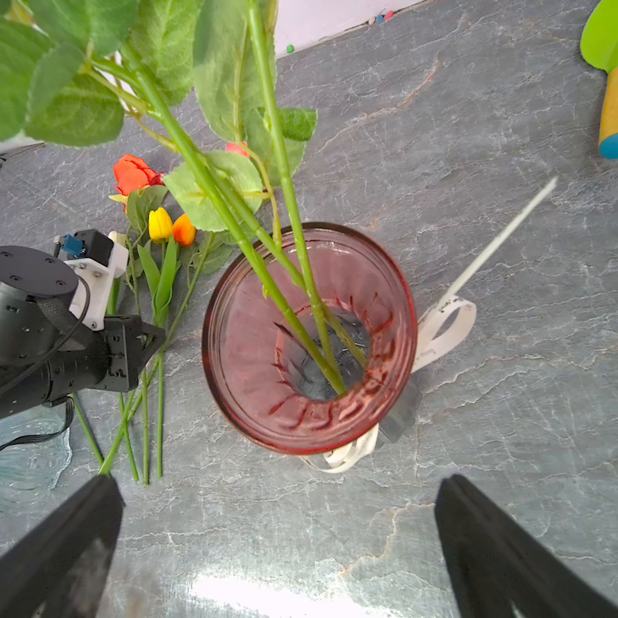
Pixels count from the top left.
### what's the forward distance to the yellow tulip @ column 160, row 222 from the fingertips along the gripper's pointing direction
About 409 millimeters.

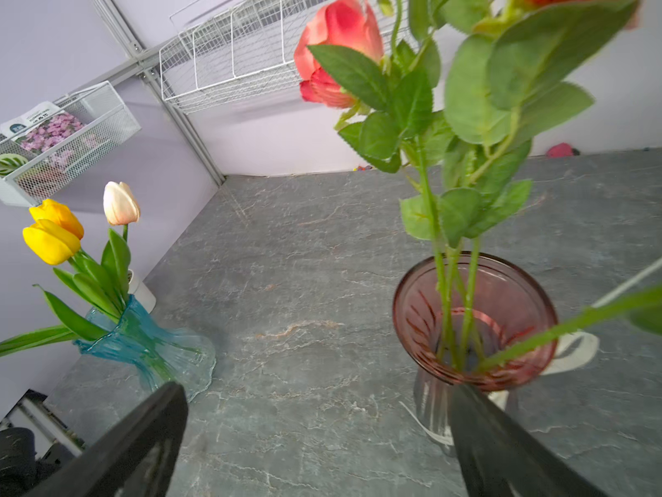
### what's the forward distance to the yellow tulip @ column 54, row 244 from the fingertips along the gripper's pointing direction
About 188 millimeters.

